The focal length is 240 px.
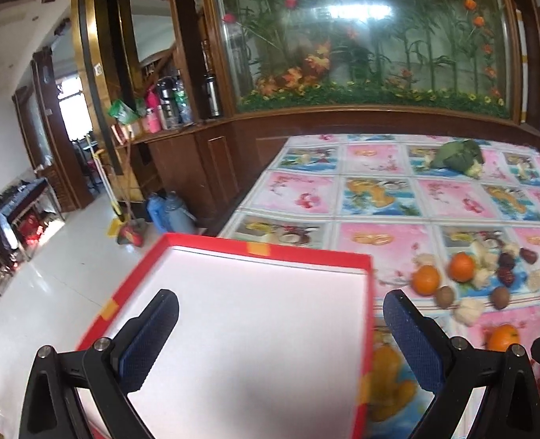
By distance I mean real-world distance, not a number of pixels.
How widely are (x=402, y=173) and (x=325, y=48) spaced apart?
3.416 feet

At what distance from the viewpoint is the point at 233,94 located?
4.468 ft

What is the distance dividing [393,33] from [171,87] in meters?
1.49

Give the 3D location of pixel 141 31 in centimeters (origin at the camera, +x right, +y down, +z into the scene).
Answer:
(-241.4, -343.6, 303.6)

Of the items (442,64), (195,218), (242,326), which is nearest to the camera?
(242,326)

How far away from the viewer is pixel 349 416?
0.441 feet

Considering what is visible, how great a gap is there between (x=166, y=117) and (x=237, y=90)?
581 millimetres

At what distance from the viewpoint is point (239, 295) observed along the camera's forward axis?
25.1cm

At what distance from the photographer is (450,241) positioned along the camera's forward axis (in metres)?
0.26

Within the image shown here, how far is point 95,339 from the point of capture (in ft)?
0.62

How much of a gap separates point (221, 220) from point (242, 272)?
0.13 m

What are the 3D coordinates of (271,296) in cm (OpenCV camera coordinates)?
(0.1, 7.9, 24.5)

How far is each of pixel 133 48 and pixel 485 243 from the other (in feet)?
8.16

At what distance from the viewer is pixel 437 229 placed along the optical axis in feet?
0.94

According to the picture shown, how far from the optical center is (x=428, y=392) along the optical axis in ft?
0.43

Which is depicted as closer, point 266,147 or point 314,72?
point 314,72

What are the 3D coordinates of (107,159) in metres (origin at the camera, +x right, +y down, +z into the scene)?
(-1.453, -0.530, 1.783)

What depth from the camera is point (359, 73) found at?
110.6 cm

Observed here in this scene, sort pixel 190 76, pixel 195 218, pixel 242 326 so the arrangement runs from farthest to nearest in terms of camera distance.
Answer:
pixel 195 218 → pixel 190 76 → pixel 242 326

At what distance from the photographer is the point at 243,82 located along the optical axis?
132.9 centimetres

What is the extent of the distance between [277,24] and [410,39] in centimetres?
73.9

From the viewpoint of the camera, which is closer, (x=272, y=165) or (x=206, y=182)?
(x=272, y=165)
